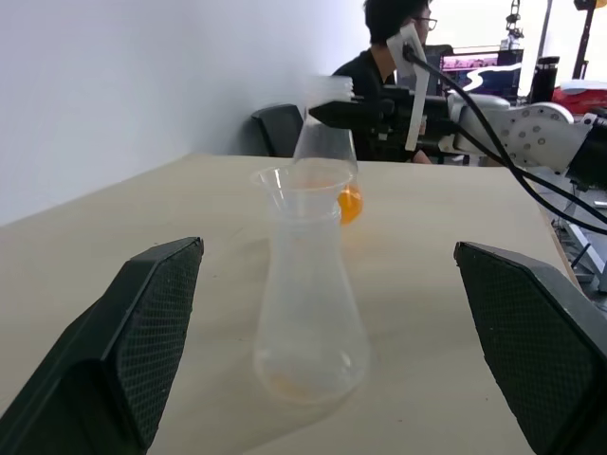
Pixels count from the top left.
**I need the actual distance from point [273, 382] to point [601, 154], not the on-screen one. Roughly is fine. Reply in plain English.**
As the crow flies, point [273, 382] to point [601, 154] is 321 millimetres.

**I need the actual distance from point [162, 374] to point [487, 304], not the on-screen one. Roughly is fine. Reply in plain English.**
As the crow flies, point [162, 374] to point [487, 304] is 72 millimetres.

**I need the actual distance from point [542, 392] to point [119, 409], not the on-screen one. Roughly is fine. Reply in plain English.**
As the crow flies, point [542, 392] to point [119, 409] is 73 millimetres.

